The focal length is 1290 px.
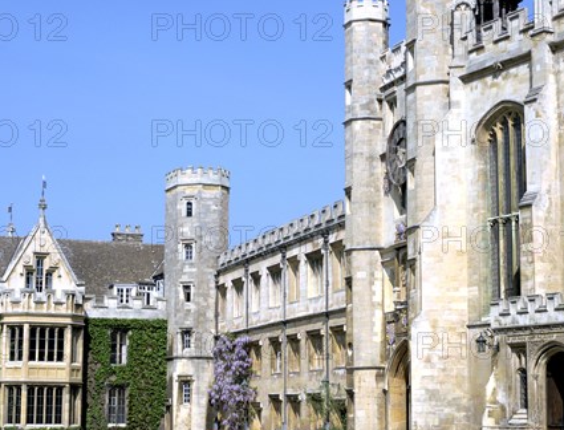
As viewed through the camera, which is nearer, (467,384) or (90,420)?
(467,384)

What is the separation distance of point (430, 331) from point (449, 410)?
227cm

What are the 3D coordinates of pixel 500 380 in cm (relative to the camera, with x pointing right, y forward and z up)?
(554, 3253, -418)

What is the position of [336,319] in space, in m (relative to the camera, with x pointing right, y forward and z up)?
(2.05, 48.37, -3.92)

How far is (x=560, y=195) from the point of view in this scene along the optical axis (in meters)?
33.3

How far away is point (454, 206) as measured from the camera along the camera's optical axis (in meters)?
36.9

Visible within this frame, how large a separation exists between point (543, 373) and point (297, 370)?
22405mm

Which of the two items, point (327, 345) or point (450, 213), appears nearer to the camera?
point (450, 213)

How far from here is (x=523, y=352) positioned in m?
31.7

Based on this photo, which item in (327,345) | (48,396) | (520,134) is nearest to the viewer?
(520,134)

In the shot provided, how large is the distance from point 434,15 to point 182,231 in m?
27.0

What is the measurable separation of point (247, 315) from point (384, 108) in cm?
1921

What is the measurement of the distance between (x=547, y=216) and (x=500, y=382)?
14.6 feet

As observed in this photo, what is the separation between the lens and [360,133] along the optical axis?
42.3 meters

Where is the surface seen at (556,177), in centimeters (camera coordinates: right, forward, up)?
(712, 3334, 98)

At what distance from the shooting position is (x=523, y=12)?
35004 millimetres

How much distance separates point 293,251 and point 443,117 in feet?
58.1

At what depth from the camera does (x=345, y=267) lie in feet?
149

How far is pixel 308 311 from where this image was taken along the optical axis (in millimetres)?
51836

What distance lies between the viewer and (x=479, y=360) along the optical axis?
35.4 metres

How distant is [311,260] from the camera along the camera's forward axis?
52.4 meters

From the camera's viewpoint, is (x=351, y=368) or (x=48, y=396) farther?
(x=48, y=396)

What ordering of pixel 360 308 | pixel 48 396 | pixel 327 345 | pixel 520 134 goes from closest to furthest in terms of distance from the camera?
pixel 520 134
pixel 360 308
pixel 327 345
pixel 48 396
